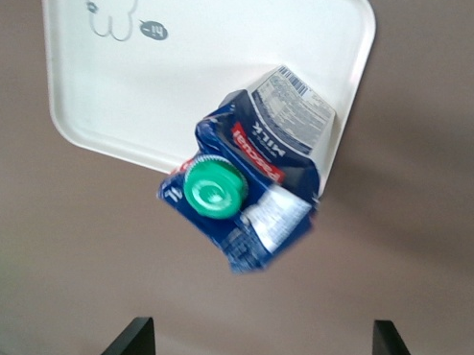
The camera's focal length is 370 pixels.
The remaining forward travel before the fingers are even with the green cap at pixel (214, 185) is 3.3 cm.
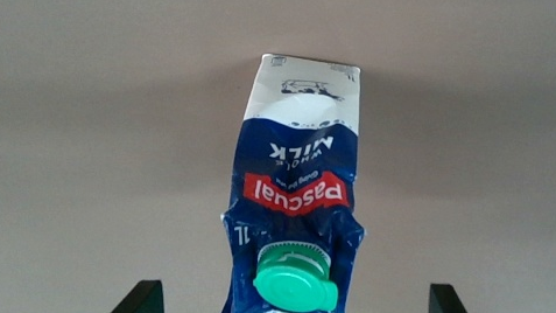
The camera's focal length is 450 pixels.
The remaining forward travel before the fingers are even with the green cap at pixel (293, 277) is 1.6 cm.
